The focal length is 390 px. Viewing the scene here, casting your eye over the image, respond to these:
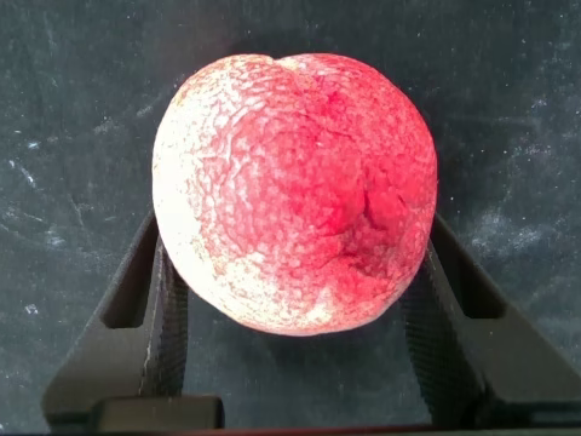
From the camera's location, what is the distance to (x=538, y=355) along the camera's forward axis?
73mm

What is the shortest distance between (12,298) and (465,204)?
170mm

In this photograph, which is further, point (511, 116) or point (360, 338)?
point (360, 338)

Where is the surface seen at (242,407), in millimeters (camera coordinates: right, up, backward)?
(-21, -84, -172)

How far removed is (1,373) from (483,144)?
205mm

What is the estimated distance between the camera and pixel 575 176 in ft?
0.459

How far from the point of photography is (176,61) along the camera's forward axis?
0.366ft

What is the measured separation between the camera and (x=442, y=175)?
0.444 feet

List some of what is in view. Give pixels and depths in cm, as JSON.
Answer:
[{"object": "pink-red peach", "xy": [295, 193], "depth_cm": 6.4}]

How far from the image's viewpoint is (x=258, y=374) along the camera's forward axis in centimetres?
16.5

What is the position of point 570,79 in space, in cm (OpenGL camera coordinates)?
(8.4, 4.2, -12.5)

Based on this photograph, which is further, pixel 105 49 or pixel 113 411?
pixel 105 49

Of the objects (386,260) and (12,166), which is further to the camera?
(12,166)

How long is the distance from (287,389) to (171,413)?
0.393 feet

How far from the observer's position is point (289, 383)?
16.8cm

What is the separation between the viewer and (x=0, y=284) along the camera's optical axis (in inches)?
5.36

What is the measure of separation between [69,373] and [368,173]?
0.207ft

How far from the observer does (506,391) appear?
67 mm
